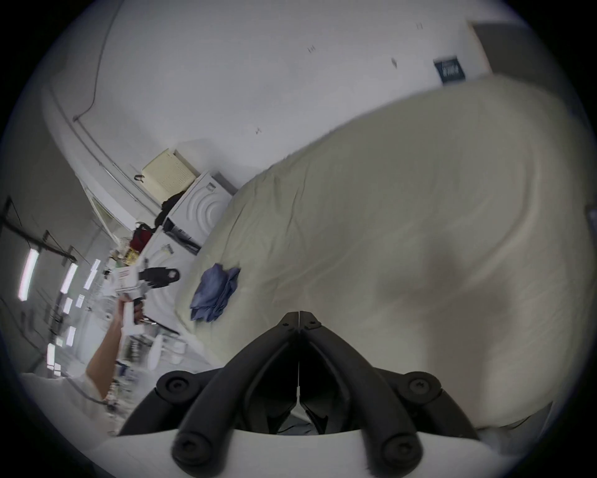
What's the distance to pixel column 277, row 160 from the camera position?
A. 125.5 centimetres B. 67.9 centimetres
A.

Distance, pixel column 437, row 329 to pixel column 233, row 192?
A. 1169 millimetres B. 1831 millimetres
B.

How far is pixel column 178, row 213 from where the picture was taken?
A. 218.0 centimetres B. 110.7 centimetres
B.

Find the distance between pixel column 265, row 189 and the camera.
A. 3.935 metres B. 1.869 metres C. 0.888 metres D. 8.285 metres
C.

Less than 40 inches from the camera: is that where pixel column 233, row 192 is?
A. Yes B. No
B.

